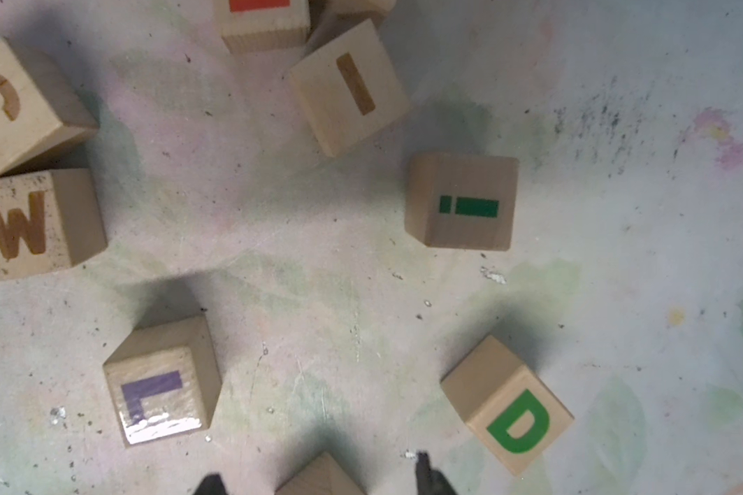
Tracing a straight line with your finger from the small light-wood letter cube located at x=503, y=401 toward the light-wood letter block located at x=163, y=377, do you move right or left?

Left.

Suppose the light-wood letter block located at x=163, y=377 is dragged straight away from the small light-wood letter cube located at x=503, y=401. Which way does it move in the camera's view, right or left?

Left.

